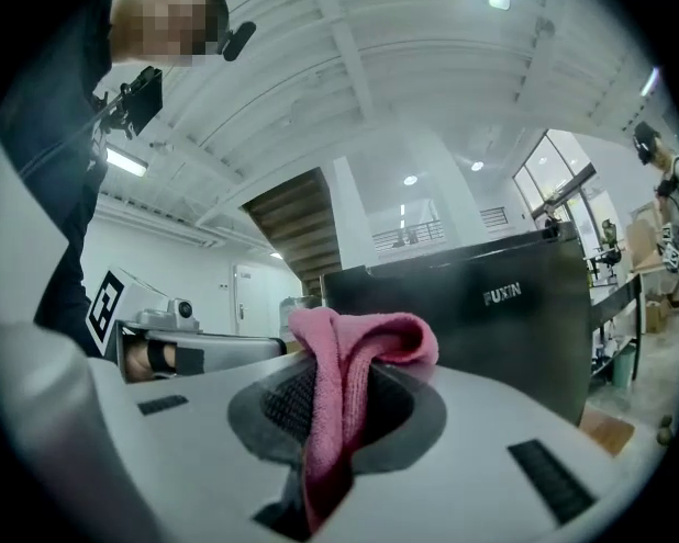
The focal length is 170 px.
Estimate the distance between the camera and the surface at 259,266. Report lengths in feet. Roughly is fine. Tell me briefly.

The surface at 259,266 is at a depth of 13 ft.

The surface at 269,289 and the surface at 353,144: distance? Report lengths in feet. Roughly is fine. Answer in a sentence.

Between the surface at 269,289 and the surface at 353,144, the distance is 13 ft.

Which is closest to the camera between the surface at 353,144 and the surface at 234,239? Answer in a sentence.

Of the surface at 353,144 and the surface at 234,239, the camera is closer to the surface at 353,144.

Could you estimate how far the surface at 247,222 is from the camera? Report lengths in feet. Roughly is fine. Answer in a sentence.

The estimated depth of the surface at 247,222 from the camera is 8 ft.

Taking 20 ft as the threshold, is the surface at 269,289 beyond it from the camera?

no

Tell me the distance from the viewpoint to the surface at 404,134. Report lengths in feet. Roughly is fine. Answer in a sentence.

The surface at 404,134 has a depth from the camera of 4 ft.

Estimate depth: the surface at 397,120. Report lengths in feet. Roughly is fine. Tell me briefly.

The surface at 397,120 is at a depth of 4 ft.

